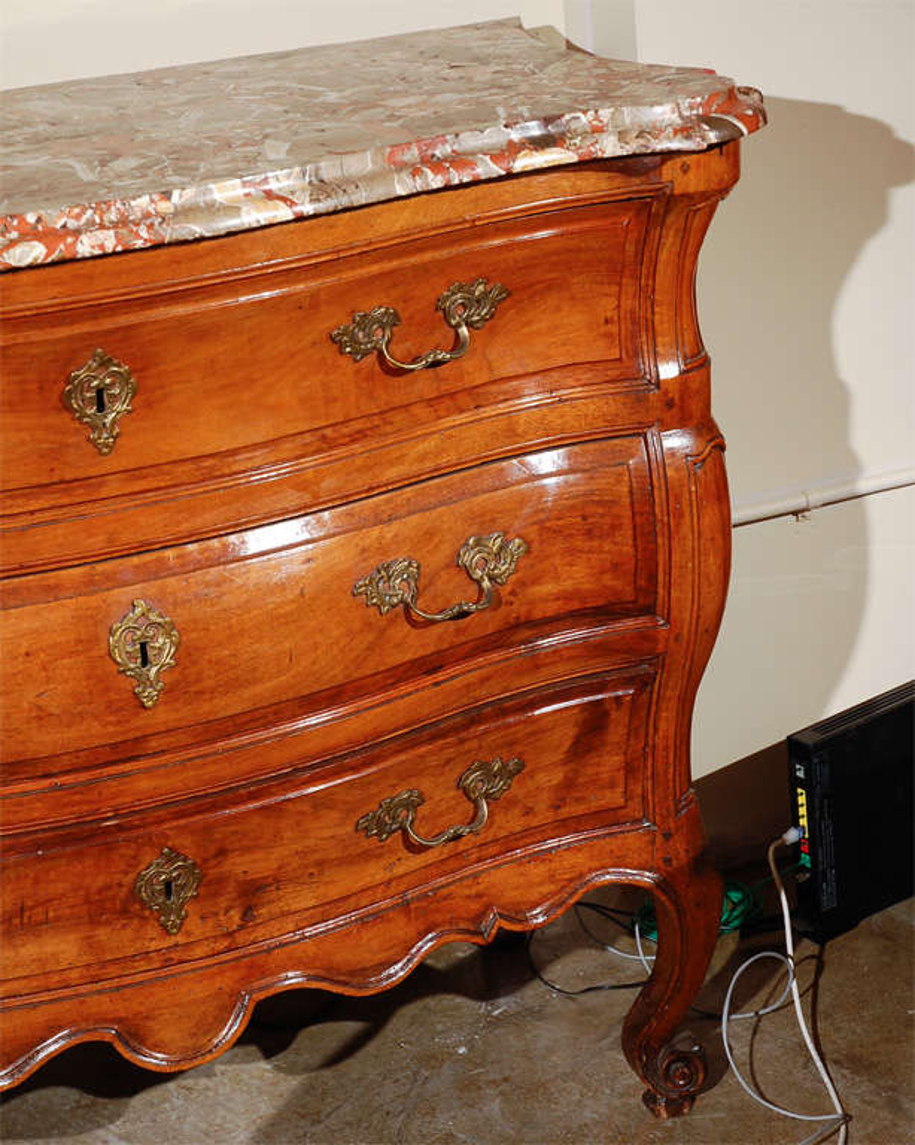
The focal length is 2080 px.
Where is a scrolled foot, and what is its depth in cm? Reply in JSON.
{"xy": [675, 1078], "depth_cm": 205.4}
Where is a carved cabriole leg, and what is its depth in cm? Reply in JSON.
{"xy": [674, 990], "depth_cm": 202.2}
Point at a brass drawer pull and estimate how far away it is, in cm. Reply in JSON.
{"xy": [450, 306], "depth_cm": 170.1}
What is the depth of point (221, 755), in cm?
171.9
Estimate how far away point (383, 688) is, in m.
1.768
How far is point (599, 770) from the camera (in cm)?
189.5
